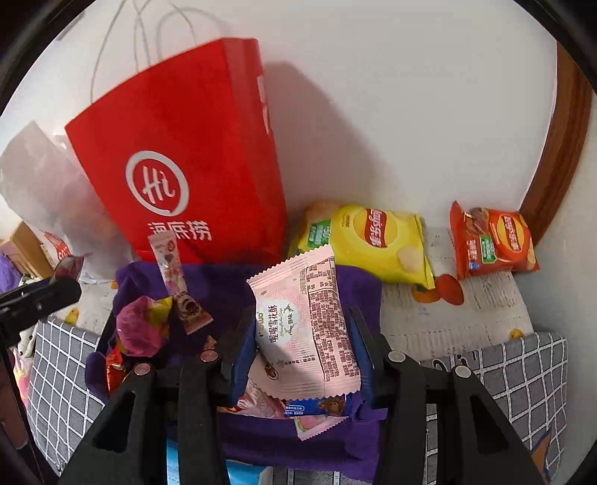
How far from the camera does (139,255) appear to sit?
11.50 inches

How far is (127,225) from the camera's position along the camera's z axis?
0.800 feet

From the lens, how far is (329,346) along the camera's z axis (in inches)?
3.55

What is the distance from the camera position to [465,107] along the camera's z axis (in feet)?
0.665

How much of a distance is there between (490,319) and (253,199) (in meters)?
0.330

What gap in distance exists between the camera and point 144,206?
219mm

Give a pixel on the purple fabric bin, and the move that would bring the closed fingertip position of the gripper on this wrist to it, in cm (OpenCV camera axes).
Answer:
[358, 294], offset (5.7, 0.7, 10.6)

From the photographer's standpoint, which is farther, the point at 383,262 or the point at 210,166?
the point at 383,262

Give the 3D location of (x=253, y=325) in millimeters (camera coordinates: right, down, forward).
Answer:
(-23, 33, 102)

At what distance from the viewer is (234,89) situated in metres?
0.128

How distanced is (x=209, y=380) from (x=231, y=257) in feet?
0.696

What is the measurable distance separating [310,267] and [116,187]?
9.83 inches

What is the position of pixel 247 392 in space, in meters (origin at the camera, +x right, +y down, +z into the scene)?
(-0.045, 0.112, 0.158)

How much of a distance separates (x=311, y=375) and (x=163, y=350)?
0.764ft

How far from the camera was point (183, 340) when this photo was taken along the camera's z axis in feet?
0.782

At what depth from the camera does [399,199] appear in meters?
0.324

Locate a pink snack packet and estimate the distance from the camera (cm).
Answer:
(306, 324), 9.8 cm

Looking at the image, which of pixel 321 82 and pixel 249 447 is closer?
pixel 249 447

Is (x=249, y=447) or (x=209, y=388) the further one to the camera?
(x=249, y=447)
